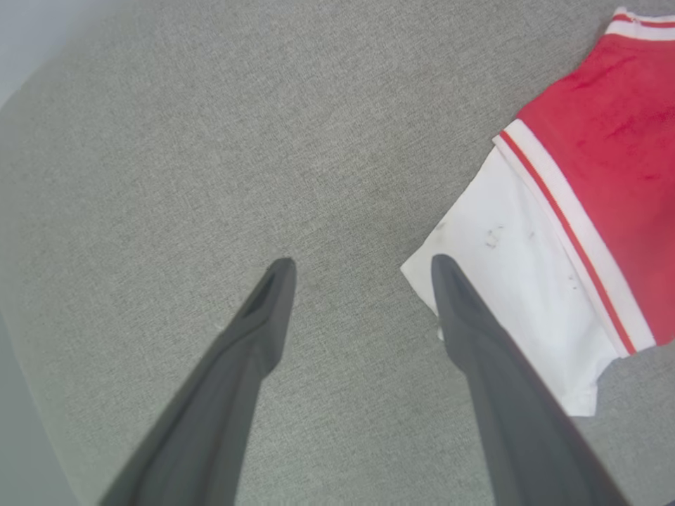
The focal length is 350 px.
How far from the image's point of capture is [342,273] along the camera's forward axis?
21.3 cm

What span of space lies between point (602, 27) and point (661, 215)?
115 millimetres

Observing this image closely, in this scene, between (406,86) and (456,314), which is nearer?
(456,314)

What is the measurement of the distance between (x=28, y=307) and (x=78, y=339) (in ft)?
0.19

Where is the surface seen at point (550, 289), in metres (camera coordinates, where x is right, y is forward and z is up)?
(0.120, 0.181, -0.021)

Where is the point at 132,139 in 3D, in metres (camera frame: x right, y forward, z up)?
(-0.148, 0.261, 0.083)

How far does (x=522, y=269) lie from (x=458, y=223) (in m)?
0.04

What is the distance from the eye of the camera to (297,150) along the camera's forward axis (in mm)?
223

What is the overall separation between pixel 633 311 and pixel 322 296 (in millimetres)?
177

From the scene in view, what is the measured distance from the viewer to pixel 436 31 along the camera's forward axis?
0.657ft

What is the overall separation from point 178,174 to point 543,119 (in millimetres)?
236

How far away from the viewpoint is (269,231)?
22.6cm

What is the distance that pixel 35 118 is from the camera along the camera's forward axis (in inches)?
11.81

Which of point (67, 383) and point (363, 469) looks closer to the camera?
point (363, 469)

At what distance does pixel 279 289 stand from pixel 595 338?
0.19 metres

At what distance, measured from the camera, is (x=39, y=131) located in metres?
0.30

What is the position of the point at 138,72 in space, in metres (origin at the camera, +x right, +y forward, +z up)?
(-0.149, 0.266, 0.135)

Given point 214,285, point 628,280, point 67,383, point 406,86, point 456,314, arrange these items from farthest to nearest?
point 67,383 > point 214,285 > point 406,86 > point 628,280 > point 456,314

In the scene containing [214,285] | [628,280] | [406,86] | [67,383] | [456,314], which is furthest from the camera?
[67,383]

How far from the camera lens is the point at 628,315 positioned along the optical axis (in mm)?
168

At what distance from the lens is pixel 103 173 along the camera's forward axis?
0.27 metres

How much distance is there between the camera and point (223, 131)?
0.24m

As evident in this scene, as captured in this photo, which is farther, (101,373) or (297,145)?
(101,373)
